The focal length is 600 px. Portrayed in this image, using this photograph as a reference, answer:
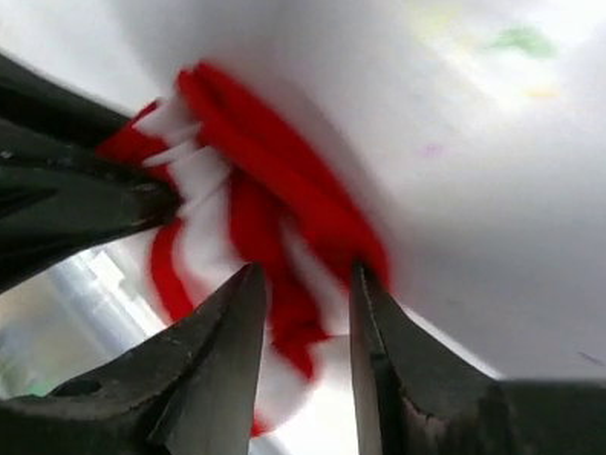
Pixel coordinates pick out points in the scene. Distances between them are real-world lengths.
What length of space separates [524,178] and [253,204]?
0.069 meters

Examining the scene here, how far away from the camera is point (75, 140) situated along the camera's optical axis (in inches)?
5.91

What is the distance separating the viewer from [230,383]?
0.330 ft

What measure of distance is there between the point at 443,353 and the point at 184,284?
8.9 cm

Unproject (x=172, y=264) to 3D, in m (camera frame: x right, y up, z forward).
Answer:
(-0.035, -0.010, 0.162)

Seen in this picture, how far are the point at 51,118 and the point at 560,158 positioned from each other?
113 millimetres

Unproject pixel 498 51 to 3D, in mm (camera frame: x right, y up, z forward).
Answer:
(32, 29, 96)

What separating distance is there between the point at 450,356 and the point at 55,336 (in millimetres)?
454

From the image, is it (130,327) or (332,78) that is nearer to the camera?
(332,78)

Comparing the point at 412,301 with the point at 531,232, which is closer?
the point at 531,232

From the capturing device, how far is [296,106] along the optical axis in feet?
0.463

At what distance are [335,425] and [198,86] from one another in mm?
126

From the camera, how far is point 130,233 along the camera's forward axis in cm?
16.0

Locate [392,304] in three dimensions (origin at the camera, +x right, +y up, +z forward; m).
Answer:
(0.017, -0.014, 0.114)

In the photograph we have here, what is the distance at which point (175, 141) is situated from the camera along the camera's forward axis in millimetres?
151

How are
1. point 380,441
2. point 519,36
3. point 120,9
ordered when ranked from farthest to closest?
1. point 120,9
2. point 519,36
3. point 380,441

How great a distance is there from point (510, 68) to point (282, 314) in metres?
0.091

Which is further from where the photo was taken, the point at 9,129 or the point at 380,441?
the point at 9,129

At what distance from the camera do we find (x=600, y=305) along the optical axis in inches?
4.22

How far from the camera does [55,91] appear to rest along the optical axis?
0.143m

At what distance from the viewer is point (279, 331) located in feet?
0.532

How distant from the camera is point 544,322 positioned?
119 mm

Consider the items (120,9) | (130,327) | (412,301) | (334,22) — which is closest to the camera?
(334,22)
